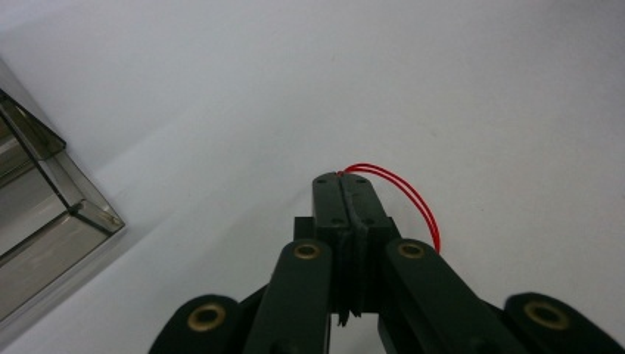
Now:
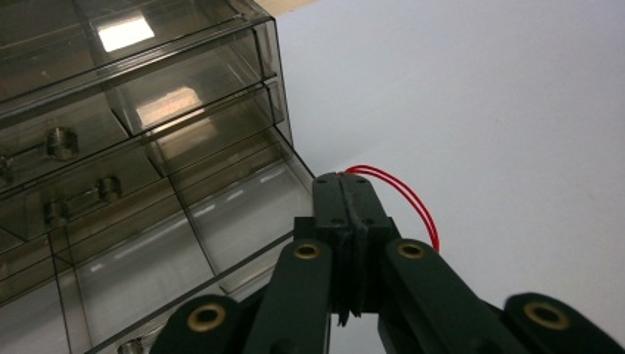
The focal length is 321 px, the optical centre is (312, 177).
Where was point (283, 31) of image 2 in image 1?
out of view
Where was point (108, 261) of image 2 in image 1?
out of view
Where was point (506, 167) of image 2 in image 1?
[342, 115]
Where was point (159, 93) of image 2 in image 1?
out of view
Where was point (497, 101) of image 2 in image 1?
[337, 36]
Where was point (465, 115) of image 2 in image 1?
[298, 59]
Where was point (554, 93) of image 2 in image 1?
[403, 18]
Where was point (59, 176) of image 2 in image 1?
out of view
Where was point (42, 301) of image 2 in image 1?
out of view
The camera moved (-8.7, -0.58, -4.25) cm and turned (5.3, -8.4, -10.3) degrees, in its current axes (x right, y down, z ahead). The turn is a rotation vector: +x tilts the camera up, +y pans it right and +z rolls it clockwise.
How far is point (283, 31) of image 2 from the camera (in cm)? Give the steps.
Match in image 1: out of view, so can't triangulate
Estimated depth ≈ 32.8 cm
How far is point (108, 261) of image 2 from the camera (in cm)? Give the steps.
Match in image 1: out of view, so can't triangulate
Estimated depth ≈ 19.2 cm
